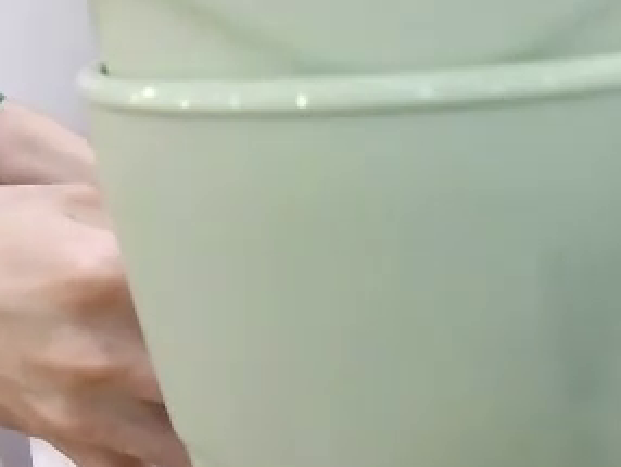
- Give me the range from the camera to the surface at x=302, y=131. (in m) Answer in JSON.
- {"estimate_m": 0.062}
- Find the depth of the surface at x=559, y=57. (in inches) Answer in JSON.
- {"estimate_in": 2.3}
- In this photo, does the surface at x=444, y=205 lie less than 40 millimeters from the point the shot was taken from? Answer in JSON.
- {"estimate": false}
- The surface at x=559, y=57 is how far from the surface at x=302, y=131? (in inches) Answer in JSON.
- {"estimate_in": 0.8}
